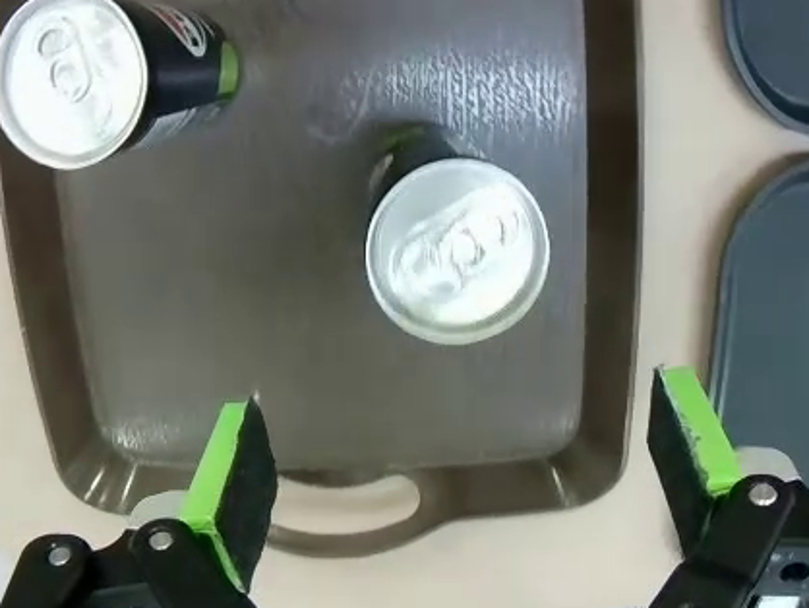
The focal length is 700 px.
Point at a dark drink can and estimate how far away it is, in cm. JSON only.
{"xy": [459, 248], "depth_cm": 19.3}
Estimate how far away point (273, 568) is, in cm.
36.0
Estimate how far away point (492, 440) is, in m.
0.342
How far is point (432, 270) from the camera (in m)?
0.193
